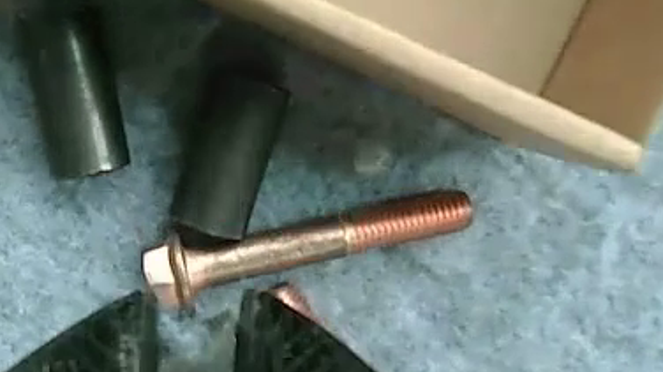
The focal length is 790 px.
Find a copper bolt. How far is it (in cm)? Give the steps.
Pixel: (175, 268)
Endpoints: (147, 279), (457, 191)
Span in the image = √((457 − 147)² + (279 − 191)²) = 322 px
True span ≈ 7.2 cm
Depth = focal length × true span ÷ span in the image = 790 × 7.2 ÷ 322 = 17.7 cm
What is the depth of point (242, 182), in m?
0.169
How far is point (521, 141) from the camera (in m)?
0.158
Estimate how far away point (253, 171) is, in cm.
17.0
